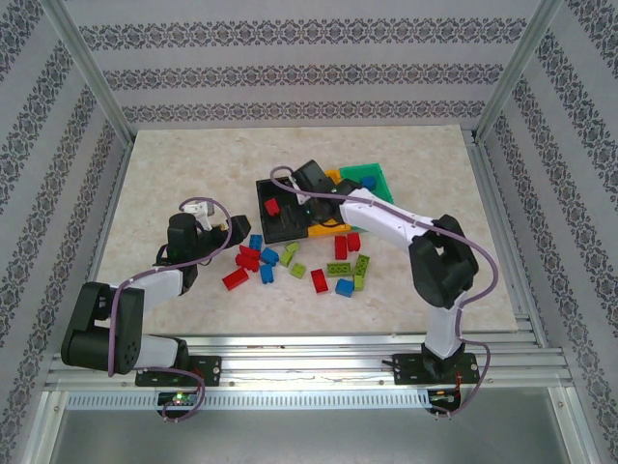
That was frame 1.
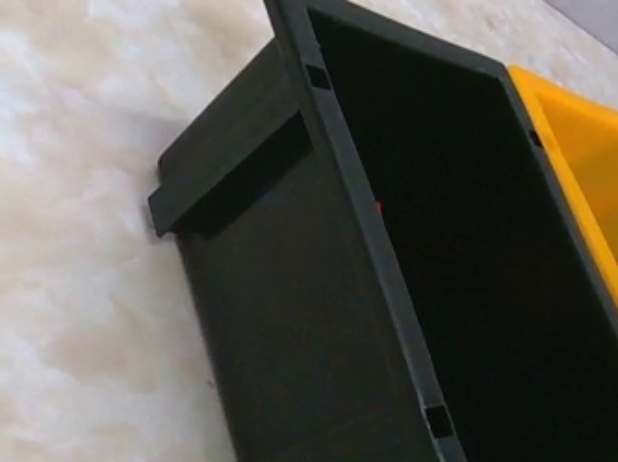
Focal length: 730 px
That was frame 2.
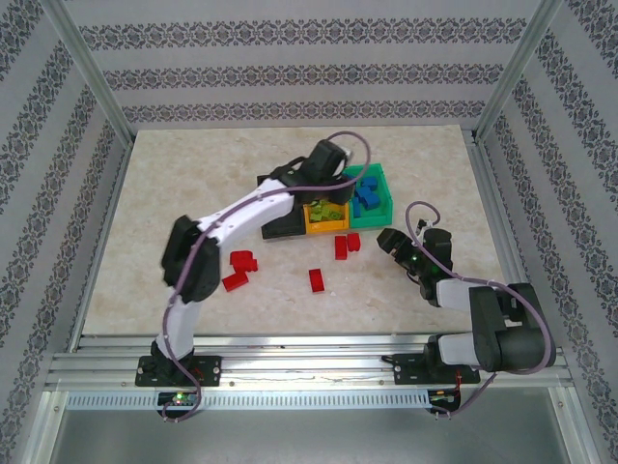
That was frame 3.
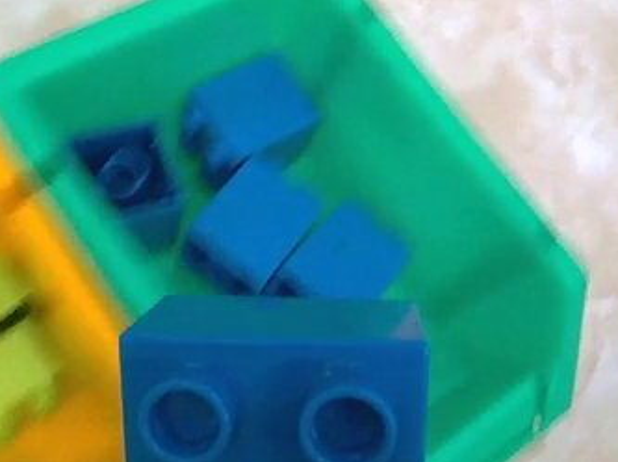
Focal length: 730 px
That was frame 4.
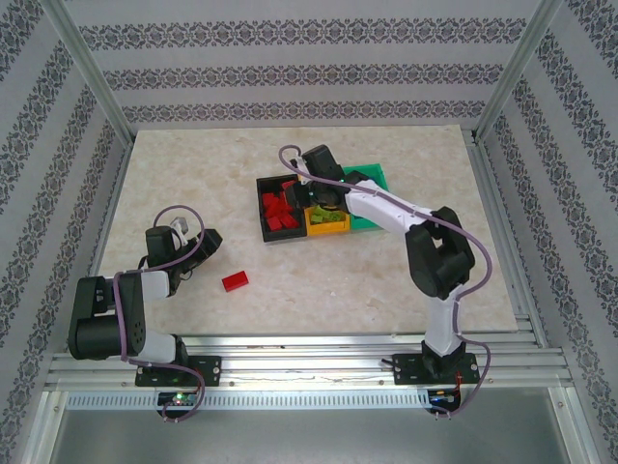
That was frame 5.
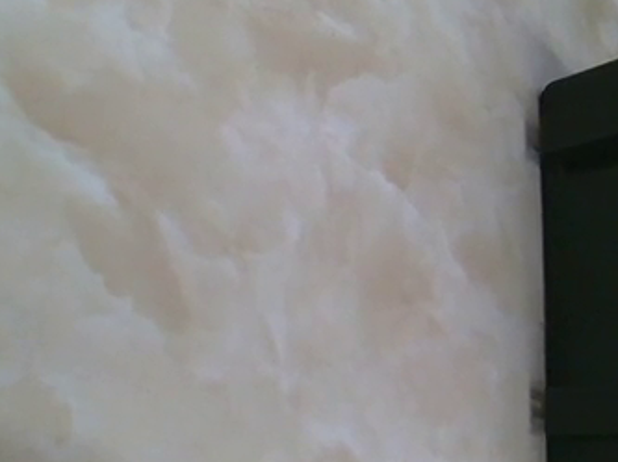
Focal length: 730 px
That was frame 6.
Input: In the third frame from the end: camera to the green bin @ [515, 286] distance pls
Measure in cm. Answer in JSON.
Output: {"result_cm": 23.6}
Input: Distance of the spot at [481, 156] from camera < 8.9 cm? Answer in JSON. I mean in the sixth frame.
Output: {"result": false}
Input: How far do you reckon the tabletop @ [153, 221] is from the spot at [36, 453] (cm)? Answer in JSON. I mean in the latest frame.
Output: {"result_cm": 4.4}
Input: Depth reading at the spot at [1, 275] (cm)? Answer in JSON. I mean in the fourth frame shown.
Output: {"result_cm": 21.7}
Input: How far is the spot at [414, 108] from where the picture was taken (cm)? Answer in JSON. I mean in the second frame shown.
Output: {"result_cm": 26.8}
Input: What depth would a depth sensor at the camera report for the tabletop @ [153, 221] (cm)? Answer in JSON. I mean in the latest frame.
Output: {"result_cm": 12.8}
